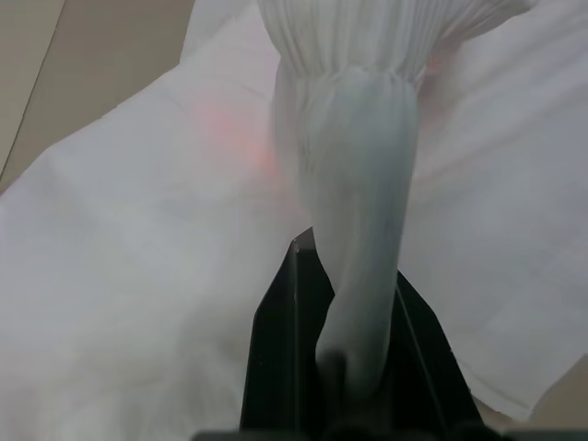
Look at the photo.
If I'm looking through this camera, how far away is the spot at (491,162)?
Around 169 millimeters.

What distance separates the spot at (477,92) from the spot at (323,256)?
Around 165 millimeters.

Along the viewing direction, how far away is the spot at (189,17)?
Around 211 millimeters.

